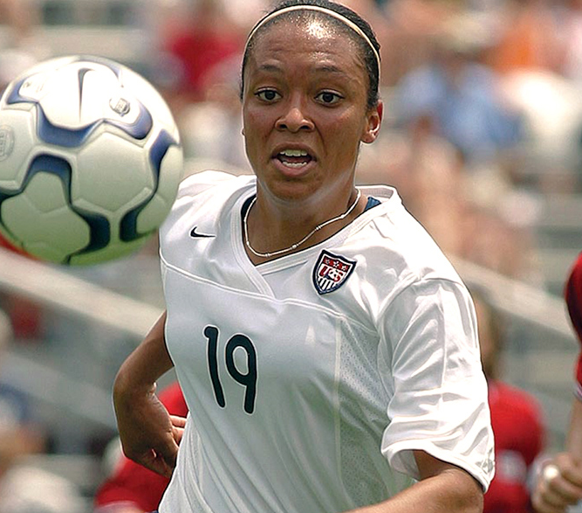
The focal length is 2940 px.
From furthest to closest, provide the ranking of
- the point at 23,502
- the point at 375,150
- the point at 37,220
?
the point at 375,150 → the point at 23,502 → the point at 37,220

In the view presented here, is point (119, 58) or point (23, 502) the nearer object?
point (23, 502)

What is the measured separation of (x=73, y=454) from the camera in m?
19.3

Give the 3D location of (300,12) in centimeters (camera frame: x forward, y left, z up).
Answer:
(706, -2, 59)

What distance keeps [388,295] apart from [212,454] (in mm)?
879

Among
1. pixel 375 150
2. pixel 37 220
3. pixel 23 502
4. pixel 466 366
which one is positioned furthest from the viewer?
pixel 375 150

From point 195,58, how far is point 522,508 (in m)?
9.78

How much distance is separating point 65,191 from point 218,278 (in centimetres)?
61

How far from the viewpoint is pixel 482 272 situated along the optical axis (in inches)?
798

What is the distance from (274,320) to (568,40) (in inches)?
709

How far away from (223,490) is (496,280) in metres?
13.2

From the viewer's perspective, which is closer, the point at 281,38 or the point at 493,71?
the point at 281,38

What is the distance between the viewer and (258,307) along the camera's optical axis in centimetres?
707

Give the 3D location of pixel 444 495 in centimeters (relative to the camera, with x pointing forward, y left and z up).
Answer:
(634, -33, -52)

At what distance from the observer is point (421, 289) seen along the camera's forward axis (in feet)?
21.9

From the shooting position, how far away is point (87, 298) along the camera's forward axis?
19.7m

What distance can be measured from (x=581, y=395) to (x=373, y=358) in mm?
3623

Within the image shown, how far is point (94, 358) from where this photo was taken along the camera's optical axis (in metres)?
20.0

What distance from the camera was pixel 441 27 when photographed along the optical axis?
75.1 ft

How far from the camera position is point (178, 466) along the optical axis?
7810 millimetres

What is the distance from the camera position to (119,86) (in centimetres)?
808

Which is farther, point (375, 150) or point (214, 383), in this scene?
point (375, 150)

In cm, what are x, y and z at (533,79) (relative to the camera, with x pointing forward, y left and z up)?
(2362, -195, 143)
